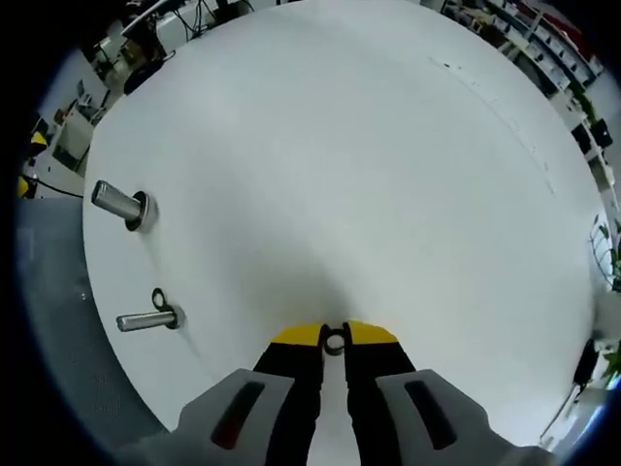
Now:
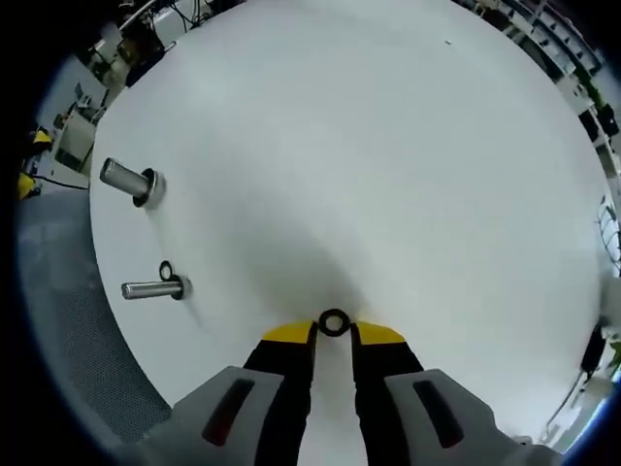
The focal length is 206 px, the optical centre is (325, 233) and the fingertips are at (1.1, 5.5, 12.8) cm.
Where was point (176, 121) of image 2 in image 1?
[170, 139]
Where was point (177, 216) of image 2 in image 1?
[170, 239]
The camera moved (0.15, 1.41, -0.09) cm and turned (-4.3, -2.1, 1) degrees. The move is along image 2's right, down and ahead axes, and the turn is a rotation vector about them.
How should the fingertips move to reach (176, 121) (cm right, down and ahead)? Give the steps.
In image 1: (170, 139)
Lens distortion: too large to triangulate
Estimated depth: about 15.8 cm
Right of the camera: about -16.5 cm
Down from the camera: about -12.4 cm
From the fingertips = (right, down, depth) - fingertips = (-16.5, -12.4, 15.8) - (1.1, 5.5, 12.8) = (-17.6, -17.9, 3.0) cm
If I closed now, would that point be between the fingertips? no
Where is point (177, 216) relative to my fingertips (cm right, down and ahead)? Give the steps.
In image 1: (170, 239)
Lens distortion: too large to triangulate
Estimated depth: about 14.0 cm
Right of the camera: about -12.4 cm
Down from the camera: about -1.5 cm
From the fingertips = (right, down, depth) - fingertips = (-12.4, -1.5, 14.0) - (1.1, 5.5, 12.8) = (-13.5, -7.0, 1.2) cm
If I closed now, would that point be between the fingertips? no
